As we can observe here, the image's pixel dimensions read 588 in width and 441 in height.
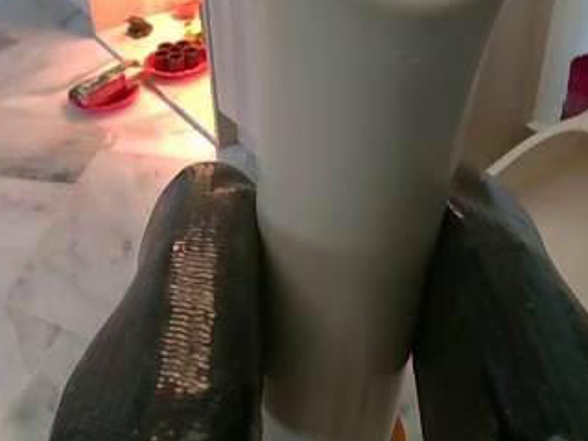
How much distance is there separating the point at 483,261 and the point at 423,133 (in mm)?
15

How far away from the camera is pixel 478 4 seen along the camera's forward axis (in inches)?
2.48

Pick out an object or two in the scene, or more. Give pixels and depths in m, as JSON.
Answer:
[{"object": "cream broom handle", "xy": [375, 58], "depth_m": 0.063}]

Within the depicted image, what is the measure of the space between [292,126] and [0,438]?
1044mm

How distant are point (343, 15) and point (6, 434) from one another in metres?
1.056

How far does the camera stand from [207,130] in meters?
1.520

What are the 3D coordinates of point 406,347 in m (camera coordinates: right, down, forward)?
(0.014, 0.015, 0.092)

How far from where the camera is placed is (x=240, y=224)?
7.8cm

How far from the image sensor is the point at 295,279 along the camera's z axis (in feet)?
0.261

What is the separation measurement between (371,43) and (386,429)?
6.1 cm

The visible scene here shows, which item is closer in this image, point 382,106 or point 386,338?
point 382,106

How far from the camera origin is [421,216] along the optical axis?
76 mm

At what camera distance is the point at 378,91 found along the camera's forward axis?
2.55 inches

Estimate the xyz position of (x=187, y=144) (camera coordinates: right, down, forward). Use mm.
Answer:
(-214, -152, 1496)

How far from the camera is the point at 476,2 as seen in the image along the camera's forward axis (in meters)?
0.063

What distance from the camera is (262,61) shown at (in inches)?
2.66
